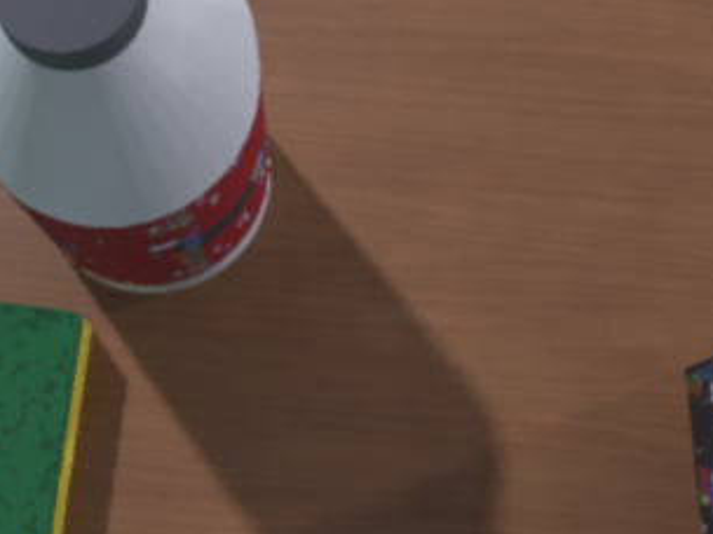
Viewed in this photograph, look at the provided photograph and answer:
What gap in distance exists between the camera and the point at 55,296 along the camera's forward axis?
0.482 meters

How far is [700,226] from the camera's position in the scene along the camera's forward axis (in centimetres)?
49.1

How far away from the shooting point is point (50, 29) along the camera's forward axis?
0.305 m

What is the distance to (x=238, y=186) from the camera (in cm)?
40.5

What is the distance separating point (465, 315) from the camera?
0.485m

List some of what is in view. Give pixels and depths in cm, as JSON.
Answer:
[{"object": "bottle", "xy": [113, 92], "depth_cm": 33.0}]

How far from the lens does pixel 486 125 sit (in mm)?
494

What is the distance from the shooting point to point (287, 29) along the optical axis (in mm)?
496
